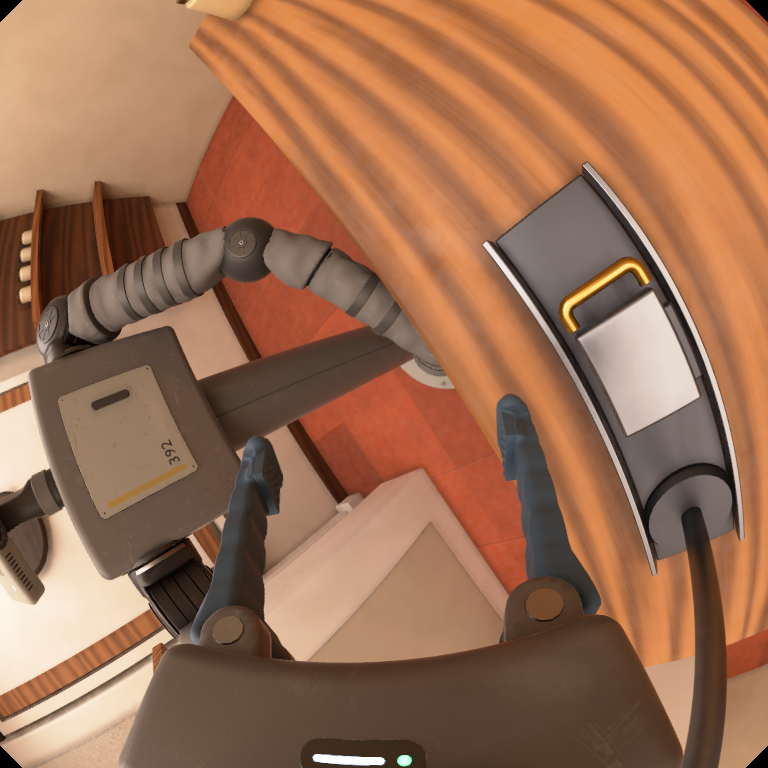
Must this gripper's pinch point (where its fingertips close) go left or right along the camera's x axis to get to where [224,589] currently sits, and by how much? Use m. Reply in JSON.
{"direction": "left", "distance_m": 0.048}

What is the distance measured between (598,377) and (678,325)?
0.081 m

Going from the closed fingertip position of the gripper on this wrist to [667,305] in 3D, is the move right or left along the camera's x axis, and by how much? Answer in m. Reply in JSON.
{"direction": "right", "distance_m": 0.210}

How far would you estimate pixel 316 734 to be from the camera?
2.7 centimetres

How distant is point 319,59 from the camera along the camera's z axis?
11.07 inches

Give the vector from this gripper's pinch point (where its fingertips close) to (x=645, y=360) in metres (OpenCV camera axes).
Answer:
(0.201, -0.050, 0.013)

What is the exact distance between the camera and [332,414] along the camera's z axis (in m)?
1.866

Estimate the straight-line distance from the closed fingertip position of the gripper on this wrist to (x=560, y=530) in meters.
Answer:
0.111

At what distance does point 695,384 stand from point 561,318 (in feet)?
0.424

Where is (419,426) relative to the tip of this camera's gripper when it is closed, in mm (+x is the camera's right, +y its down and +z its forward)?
(172, 175, 1357)

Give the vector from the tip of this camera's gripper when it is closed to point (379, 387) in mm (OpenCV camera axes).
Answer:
(-23, -14, 1422)

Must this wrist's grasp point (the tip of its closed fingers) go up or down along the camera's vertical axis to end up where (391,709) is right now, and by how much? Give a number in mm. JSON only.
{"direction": "down", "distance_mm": 20}

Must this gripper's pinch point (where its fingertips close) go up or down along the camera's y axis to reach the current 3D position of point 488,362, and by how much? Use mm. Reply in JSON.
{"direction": "up", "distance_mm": 54}

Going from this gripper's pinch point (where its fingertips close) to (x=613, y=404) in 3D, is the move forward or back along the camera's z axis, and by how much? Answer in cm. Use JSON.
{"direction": "forward", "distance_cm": 3.7}

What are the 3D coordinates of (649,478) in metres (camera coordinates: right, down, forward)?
(0.272, 0.097, 0.236)

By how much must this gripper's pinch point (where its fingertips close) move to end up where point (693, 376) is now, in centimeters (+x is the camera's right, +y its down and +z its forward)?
(24.0, -3.8, -1.0)

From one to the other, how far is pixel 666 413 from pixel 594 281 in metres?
0.123

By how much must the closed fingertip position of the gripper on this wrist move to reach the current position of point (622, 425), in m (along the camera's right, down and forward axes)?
(0.197, 0.002, 0.037)

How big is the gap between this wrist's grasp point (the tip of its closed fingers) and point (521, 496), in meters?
0.082

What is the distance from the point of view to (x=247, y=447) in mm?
160
